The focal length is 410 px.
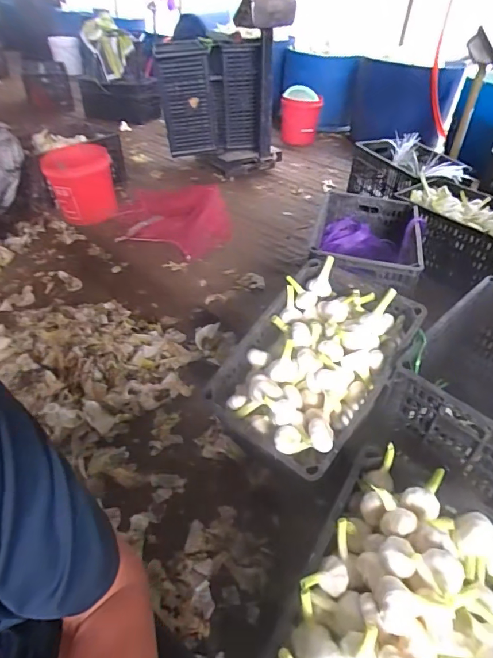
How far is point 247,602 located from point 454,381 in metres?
0.687

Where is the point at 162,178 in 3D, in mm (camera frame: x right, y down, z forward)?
(-377, -681, 1868)

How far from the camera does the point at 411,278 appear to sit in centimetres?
104.7

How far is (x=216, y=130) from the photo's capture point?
1.792 metres

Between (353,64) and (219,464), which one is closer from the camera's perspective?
(219,464)

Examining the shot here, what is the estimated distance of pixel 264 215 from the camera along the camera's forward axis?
168.4 centimetres

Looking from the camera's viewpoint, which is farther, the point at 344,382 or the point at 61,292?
the point at 61,292

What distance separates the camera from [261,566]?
805 millimetres

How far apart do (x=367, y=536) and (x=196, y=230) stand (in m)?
1.084

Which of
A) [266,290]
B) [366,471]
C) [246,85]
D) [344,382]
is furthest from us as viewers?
[246,85]

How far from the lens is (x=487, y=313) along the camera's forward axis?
1.028 m

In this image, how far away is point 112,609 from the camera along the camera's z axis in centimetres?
31.8

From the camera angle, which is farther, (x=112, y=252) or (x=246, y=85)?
(x=246, y=85)

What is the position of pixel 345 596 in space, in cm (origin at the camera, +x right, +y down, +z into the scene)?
(14.4, 39.2, 60.7)

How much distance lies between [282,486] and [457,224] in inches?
36.47

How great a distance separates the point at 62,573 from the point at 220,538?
62.9 cm

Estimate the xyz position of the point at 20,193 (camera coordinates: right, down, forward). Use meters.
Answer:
(-0.901, -0.541, 1.653)

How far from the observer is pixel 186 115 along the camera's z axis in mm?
1727

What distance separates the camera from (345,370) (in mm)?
856

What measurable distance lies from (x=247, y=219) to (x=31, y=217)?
2.969ft

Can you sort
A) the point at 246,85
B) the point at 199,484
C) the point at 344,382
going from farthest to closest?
the point at 246,85, the point at 199,484, the point at 344,382

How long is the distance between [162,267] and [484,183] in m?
1.206

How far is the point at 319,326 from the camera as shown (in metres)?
0.909
